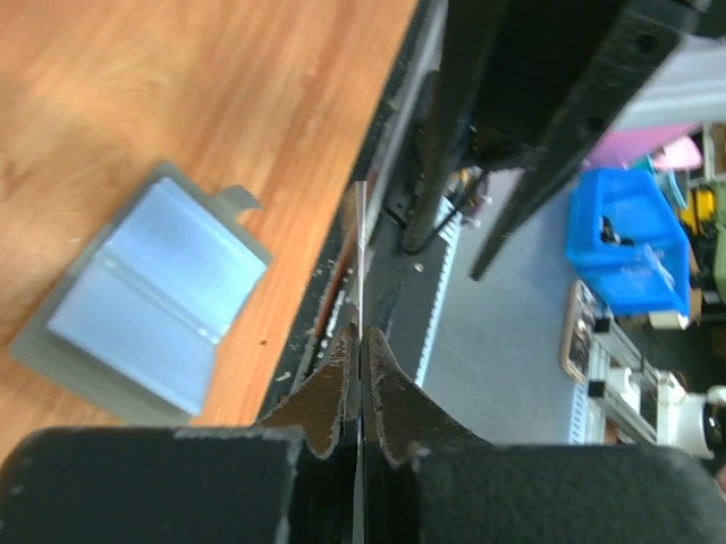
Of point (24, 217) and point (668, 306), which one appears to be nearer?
point (24, 217)

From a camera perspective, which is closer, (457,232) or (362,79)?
(362,79)

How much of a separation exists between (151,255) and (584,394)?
672 mm

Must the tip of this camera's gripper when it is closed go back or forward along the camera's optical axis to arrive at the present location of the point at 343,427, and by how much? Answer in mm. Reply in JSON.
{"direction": "back", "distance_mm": 74}

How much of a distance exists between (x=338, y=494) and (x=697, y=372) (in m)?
5.53

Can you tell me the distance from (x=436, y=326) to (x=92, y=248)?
0.33 metres

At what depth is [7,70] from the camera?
0.27 m

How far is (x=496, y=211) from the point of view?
24.57 inches

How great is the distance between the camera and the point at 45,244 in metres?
0.28

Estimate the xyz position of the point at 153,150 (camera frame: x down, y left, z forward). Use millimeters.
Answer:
(-81, 139, 325)

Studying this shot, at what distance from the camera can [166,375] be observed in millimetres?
276

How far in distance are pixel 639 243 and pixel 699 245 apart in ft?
12.00

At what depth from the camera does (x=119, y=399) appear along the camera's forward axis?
10.15 inches

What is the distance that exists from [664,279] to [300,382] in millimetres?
596

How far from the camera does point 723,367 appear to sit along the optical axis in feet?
16.68

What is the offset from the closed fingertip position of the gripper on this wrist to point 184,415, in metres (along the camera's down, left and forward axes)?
(0.063, 0.101, 0.128)

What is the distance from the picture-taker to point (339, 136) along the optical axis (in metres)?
0.45

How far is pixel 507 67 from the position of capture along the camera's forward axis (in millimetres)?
199

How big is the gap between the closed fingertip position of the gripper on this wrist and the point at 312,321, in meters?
0.26

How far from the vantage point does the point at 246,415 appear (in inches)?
13.72

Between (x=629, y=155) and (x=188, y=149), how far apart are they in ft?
2.29

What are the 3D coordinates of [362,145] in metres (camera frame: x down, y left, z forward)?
(-0.121, 0.000, 0.469)

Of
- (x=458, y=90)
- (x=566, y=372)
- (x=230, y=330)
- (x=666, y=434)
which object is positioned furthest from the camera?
(x=666, y=434)

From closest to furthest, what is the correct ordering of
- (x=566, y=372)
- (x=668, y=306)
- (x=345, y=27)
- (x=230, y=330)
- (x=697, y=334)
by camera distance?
1. (x=230, y=330)
2. (x=345, y=27)
3. (x=566, y=372)
4. (x=668, y=306)
5. (x=697, y=334)

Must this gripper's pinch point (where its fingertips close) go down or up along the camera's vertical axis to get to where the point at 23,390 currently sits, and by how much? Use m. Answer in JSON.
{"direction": "down", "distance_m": 0.044}

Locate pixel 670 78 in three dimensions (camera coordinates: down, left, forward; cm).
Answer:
(-16.0, -25.6, 40.3)

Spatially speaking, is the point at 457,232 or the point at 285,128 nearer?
the point at 285,128
